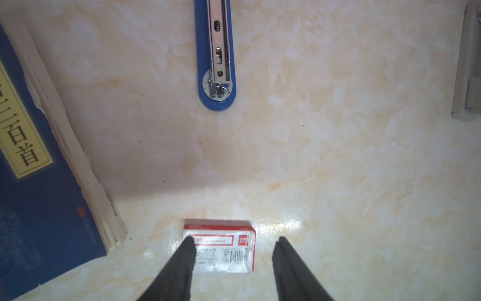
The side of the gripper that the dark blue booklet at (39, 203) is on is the left.
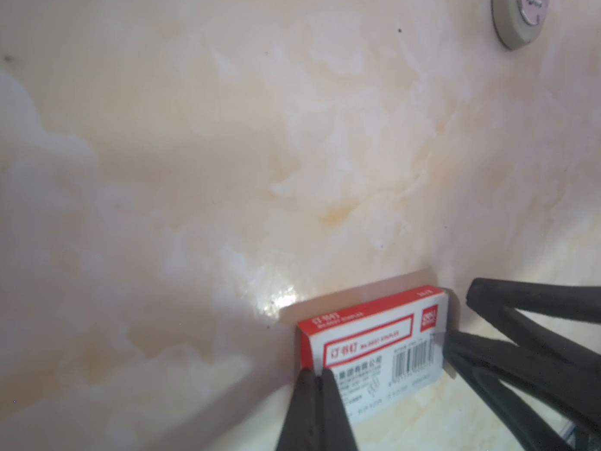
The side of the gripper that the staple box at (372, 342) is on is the right.
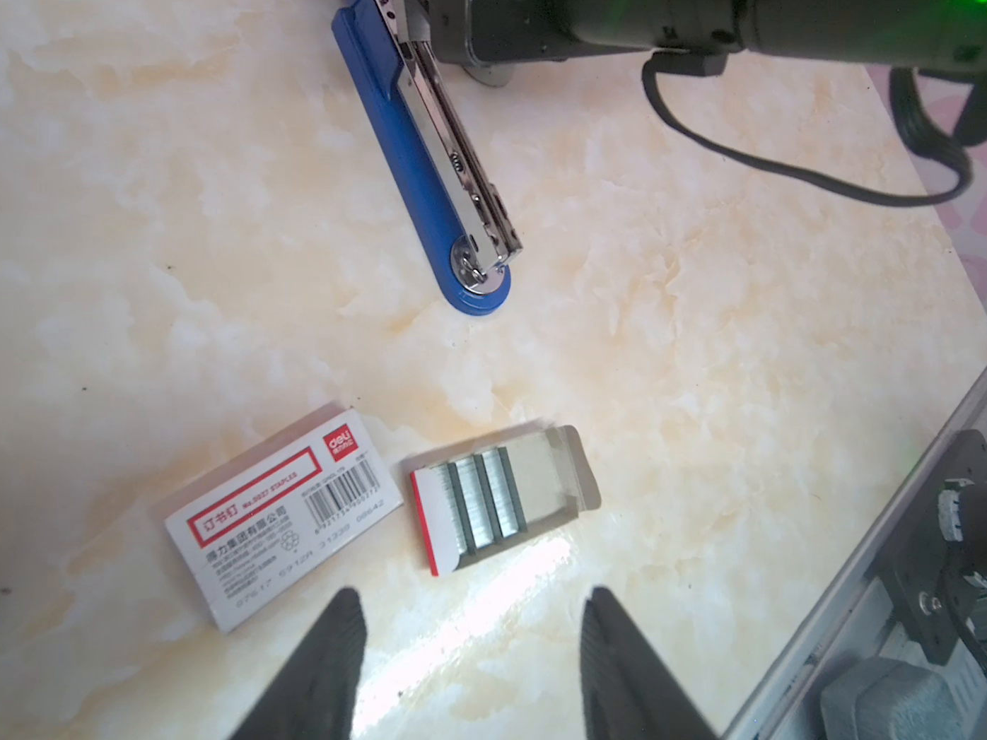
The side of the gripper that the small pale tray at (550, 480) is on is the right.
